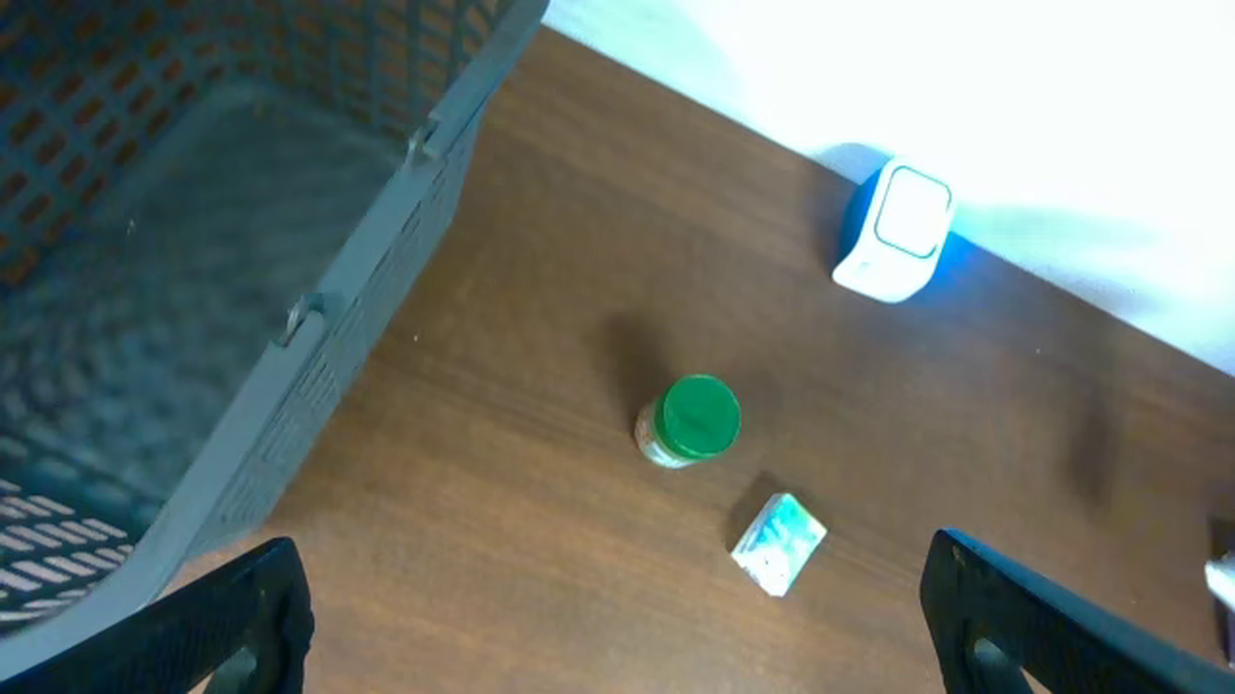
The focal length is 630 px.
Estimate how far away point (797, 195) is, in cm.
70.5
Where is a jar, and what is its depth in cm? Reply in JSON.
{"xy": [687, 425], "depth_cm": 49.9}
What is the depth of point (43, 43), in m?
0.398
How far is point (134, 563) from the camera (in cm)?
21.4
